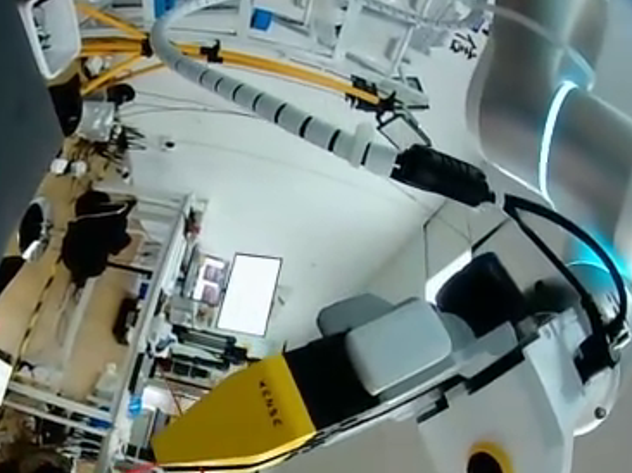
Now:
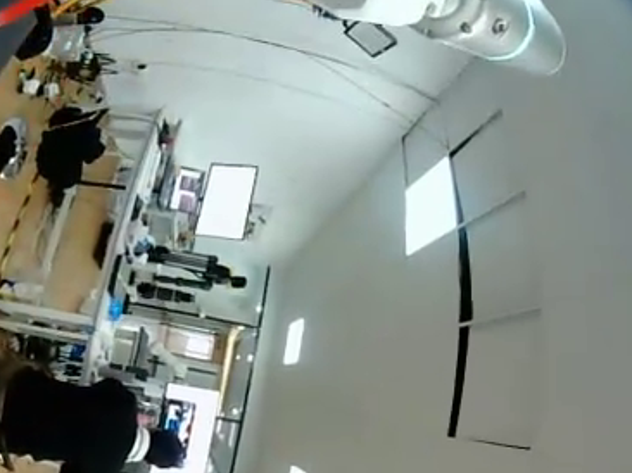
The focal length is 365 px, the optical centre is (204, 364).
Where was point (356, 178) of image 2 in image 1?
[376, 263]
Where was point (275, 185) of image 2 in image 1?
[296, 268]
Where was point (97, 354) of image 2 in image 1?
[115, 449]
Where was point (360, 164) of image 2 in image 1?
[380, 250]
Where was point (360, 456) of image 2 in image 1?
out of view
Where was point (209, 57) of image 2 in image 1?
[237, 140]
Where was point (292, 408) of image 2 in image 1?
out of view
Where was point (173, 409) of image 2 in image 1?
out of view
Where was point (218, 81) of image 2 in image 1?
[245, 165]
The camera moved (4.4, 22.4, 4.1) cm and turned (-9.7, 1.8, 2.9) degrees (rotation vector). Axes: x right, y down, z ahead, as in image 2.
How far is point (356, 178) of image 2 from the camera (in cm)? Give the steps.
Same point in image 1: (376, 263)
Lens distortion: too large to triangulate
Depth ~ 317.6 cm
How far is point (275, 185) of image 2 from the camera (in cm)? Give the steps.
Same point in image 1: (296, 268)
Lens distortion: too large to triangulate
Depth ~ 371.6 cm
